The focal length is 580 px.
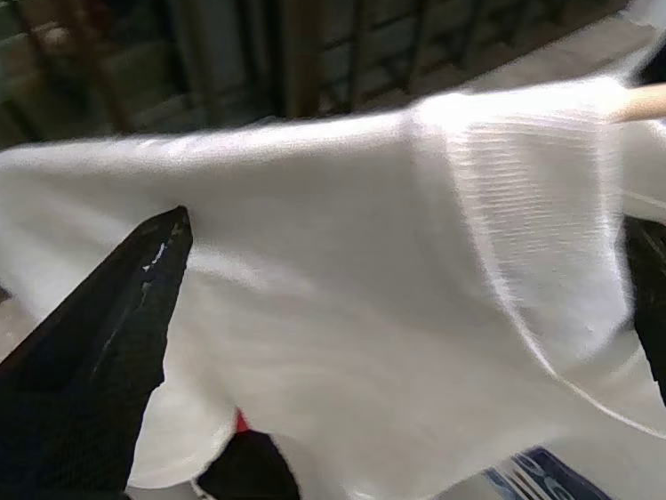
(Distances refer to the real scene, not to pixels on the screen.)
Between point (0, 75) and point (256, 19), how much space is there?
34.2cm

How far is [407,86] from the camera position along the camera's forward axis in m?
1.163

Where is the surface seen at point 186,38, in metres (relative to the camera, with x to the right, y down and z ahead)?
(-0.200, -0.288, 0.801)

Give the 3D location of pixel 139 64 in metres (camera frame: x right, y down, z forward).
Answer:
(-0.264, -0.253, 0.803)

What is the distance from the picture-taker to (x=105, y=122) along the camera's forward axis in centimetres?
83.7

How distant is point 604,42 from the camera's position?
1.275m

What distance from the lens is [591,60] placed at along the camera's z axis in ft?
4.121

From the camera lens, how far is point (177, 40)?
802 mm

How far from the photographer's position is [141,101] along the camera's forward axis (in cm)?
86.3

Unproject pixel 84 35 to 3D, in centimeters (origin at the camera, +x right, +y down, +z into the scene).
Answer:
(-30.2, -26.1, 71.5)

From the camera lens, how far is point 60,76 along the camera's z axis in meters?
0.754

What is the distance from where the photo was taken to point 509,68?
1.271 meters

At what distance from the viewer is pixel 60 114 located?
80.3 centimetres
